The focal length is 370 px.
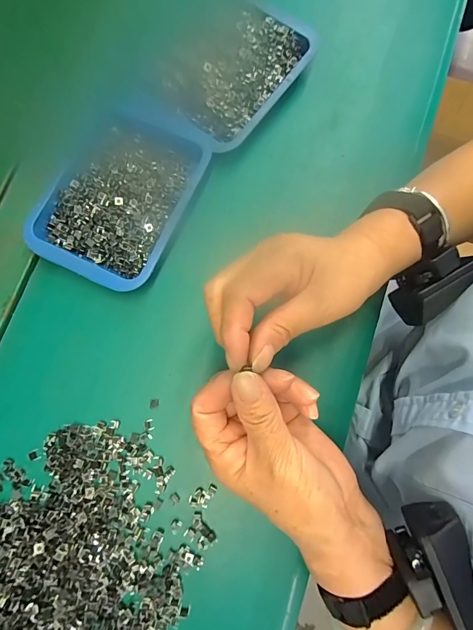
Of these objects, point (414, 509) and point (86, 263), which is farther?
point (86, 263)

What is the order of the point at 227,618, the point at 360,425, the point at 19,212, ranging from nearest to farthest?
the point at 227,618, the point at 19,212, the point at 360,425

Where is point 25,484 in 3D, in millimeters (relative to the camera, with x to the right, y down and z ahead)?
(-168, 135, 294)

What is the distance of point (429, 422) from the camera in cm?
24.2

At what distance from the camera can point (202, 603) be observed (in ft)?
0.916

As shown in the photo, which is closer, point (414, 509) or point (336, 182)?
point (414, 509)

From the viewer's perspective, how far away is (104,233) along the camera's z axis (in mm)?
321

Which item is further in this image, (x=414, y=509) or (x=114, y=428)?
(x=114, y=428)

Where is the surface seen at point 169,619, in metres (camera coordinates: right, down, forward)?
(-0.050, 0.226, 0.275)

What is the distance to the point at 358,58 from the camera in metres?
0.354

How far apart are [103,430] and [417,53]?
44.7 cm

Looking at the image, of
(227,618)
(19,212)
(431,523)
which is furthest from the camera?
(19,212)

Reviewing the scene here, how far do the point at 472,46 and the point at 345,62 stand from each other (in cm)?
128.2

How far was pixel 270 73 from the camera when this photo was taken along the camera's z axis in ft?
1.098

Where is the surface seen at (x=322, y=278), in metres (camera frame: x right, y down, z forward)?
(0.050, -0.021, 0.214)

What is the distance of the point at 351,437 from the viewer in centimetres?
39.4

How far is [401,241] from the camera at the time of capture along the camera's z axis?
0.822 ft

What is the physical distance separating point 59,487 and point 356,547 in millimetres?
220

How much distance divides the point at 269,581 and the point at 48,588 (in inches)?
6.45

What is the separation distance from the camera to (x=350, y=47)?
0.357 m

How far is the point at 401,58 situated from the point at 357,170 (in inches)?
4.78

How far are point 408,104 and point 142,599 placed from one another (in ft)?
1.563

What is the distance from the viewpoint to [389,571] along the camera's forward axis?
0.736 ft
